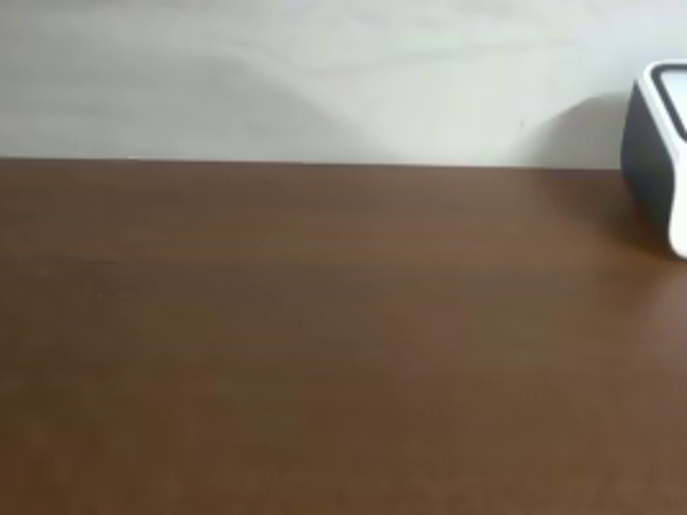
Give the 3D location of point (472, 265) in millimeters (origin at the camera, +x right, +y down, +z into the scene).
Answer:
(76, 5, 501)

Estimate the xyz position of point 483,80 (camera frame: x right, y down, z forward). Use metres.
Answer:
(0.099, -0.127, 0.606)

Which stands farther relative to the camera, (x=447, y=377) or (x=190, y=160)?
(x=190, y=160)

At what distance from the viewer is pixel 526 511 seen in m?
0.332

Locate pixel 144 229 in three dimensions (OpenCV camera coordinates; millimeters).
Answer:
(-128, -18, 528)

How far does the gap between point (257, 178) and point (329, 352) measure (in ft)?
0.720

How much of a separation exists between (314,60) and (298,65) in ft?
0.038

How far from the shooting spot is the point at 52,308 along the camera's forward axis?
1.466 feet

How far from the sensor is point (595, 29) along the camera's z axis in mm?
587

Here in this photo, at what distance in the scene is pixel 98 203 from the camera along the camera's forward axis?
0.559 meters

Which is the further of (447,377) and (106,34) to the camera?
(106,34)

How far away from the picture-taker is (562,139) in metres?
0.626

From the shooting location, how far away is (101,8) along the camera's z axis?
0.579m

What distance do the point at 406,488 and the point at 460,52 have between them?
35.4cm

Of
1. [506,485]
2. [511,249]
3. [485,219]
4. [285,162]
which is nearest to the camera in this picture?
[506,485]

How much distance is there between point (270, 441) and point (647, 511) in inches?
6.18

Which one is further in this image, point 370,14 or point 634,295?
point 370,14

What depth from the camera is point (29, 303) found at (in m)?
0.449

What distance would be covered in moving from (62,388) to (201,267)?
0.125m

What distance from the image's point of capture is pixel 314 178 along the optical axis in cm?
60.8

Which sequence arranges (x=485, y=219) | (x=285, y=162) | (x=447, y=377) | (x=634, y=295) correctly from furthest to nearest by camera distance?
(x=285, y=162), (x=485, y=219), (x=634, y=295), (x=447, y=377)

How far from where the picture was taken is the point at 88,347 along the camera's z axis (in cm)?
41.7

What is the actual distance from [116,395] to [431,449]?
0.147m
